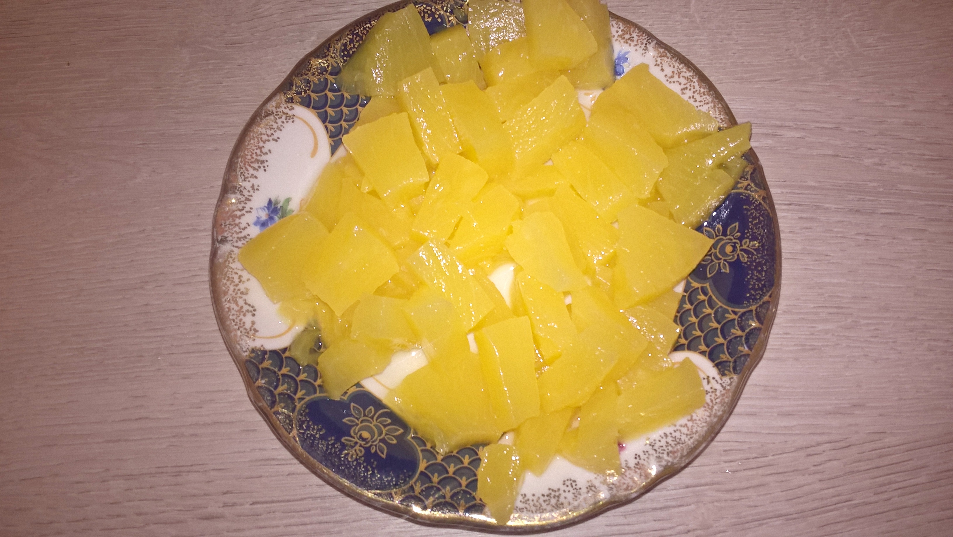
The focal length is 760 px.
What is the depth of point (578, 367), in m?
0.24
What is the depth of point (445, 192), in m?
0.26
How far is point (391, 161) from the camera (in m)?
0.26
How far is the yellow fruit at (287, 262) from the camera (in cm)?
25.8
